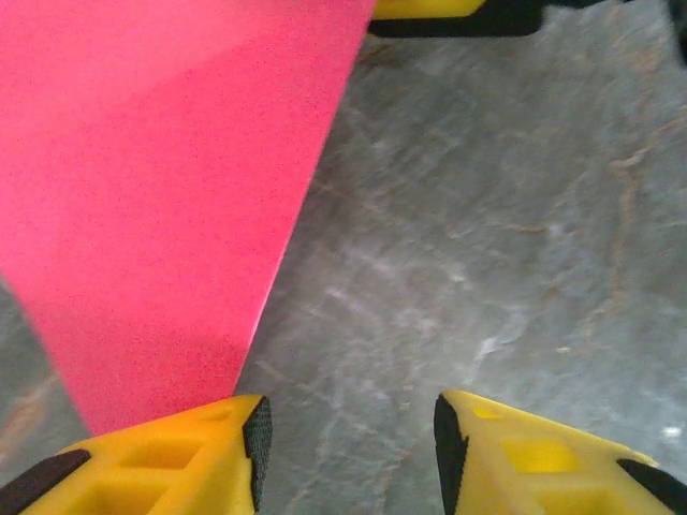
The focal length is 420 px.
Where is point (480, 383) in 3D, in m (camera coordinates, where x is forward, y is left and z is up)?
(0.115, -0.039, -0.034)

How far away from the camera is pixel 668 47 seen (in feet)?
0.505

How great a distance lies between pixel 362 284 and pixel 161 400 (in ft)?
0.197

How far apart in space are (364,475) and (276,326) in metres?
0.044

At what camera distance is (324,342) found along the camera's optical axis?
4.47 inches

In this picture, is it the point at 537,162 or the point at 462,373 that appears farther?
the point at 537,162

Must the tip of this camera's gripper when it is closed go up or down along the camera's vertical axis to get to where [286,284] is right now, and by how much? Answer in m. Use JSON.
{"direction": "up", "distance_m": 0.027}

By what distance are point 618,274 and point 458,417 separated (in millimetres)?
86

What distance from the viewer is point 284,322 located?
114mm

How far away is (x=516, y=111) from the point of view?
14.0cm

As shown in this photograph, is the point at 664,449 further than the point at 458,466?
Yes

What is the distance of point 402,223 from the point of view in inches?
4.92

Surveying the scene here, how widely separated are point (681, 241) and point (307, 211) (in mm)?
119

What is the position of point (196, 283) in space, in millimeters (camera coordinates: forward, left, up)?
(112, 38, -7)

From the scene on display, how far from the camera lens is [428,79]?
5.50 inches

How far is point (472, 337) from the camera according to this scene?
0.118 meters

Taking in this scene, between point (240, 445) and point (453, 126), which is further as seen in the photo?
point (453, 126)

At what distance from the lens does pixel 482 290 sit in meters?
0.122

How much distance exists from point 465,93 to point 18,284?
0.470 feet

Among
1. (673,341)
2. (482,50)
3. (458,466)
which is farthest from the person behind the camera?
(482,50)

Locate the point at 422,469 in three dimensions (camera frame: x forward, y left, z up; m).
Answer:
(0.108, -0.022, -0.054)

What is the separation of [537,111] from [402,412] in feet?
0.352

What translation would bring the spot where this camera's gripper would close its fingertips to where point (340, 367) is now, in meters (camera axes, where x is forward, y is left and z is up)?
(0.019, 0.001, 0.006)

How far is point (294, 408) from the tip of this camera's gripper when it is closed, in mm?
20

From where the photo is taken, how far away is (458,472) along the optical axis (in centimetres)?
7.6

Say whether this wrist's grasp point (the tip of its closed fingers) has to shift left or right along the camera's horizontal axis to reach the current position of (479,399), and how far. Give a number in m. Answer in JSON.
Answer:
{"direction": "right", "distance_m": 0.027}

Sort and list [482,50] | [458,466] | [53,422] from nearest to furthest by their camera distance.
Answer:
[458,466], [53,422], [482,50]
